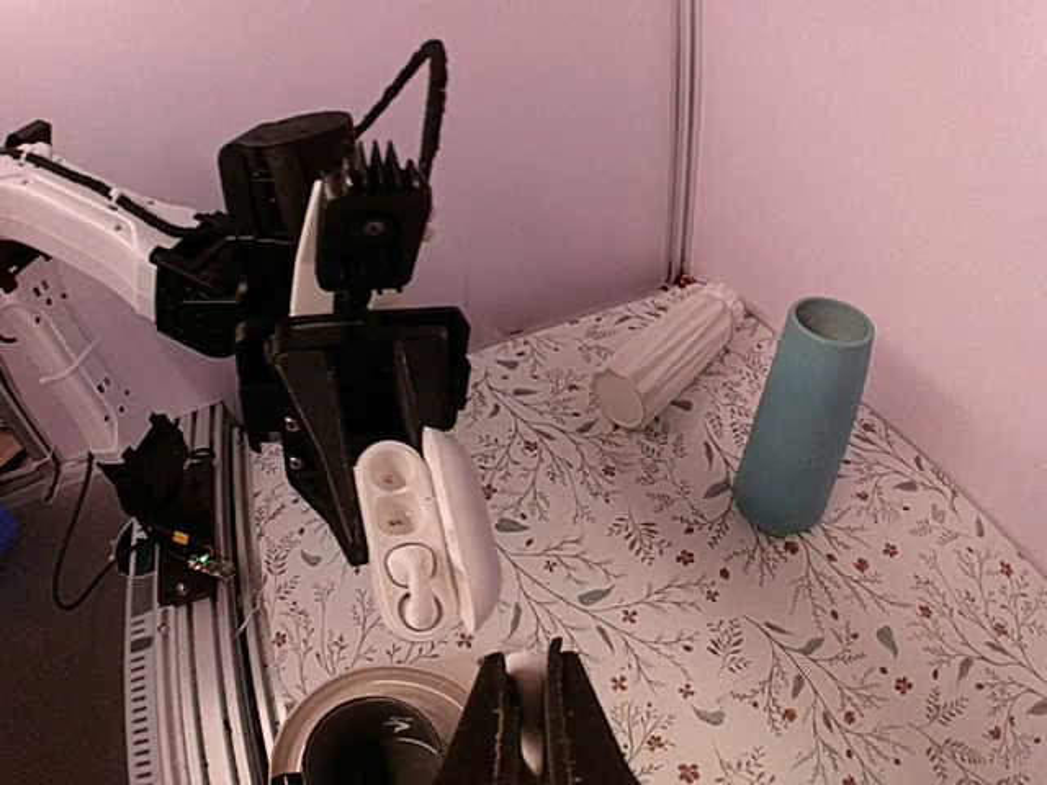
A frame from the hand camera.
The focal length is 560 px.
[INFO] the white ribbed cylinder grasp width: 7.6 cm
[INFO] est. distance the teal vase at <820, 368> to the charging case at <419, 499>: 32.5 cm
[INFO] closer to camera (the charging case vs the teal vase): the charging case
